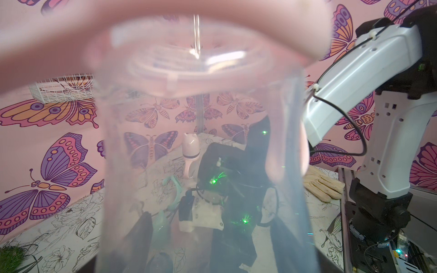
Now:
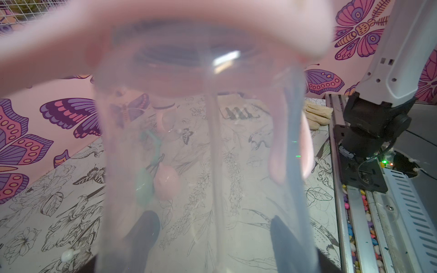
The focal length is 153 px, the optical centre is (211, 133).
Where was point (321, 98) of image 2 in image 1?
[334, 170]
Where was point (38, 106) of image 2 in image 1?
[97, 141]
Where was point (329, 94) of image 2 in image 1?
[342, 168]
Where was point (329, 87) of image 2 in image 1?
[341, 162]
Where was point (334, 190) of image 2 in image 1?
[343, 271]
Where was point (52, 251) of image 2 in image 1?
out of view
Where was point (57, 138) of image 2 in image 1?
[101, 168]
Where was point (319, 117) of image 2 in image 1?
[331, 190]
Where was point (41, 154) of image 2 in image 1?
[85, 180]
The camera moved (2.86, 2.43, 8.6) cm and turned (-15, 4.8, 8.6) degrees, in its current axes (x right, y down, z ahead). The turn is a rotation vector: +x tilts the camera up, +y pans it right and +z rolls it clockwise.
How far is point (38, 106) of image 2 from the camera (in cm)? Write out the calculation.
Same point in image 1: (97, 141)
Lens distortion: small
With the camera's turn undone = (97, 141) rotated by (15, -4.8, -8.6) degrees = (75, 119)
Disparity in x = 75 - 38 = 37 px
Pixels from centre = 75 - 211 = -136 px
Depth = (focal length * move right - pixels from centre * move ahead) / disparity = (153 * 2.86 - (-136) * 8.6) / 37 = (437.58 - (-1169.6)) / 37 = 1607.18 / 37 = 43.4 cm
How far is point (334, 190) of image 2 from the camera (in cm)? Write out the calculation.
Same point in image 1: (343, 271)
Lens distortion: small, but non-square pixels can throw off triangulation
Depth ≈ 32.3 cm
